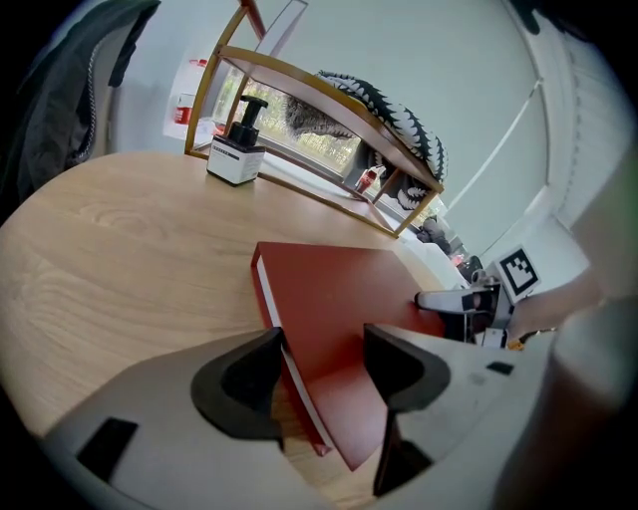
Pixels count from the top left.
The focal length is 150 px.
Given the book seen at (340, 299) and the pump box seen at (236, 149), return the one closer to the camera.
book
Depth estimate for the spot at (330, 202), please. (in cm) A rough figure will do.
37
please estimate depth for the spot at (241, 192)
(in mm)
212
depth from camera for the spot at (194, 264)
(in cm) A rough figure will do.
11
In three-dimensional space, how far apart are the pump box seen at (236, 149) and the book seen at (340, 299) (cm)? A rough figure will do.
24
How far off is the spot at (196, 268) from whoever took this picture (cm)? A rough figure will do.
11
